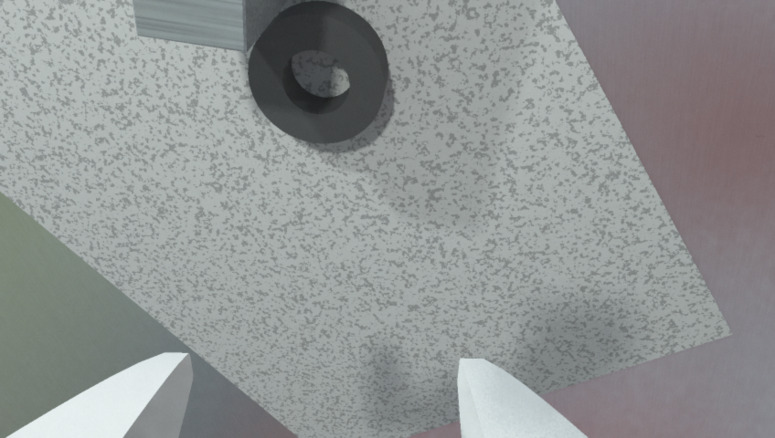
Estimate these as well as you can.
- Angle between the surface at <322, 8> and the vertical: 0°
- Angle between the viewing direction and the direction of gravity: 37°
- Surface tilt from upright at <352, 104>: 90°
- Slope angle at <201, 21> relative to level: 0°
